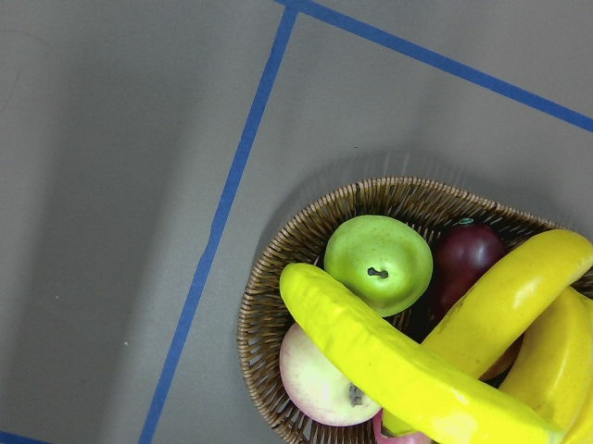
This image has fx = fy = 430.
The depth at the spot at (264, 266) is 303 millimetres.
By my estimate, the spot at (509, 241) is 323 millimetres from the camera.
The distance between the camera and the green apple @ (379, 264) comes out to 276 millimetres.
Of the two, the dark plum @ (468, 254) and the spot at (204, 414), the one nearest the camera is the dark plum @ (468, 254).
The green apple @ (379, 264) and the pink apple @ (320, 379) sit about 86 millimetres from each other.
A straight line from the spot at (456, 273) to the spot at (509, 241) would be 60 millimetres long.
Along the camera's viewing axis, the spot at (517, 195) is 352 millimetres out.
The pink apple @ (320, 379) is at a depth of 281 millimetres.
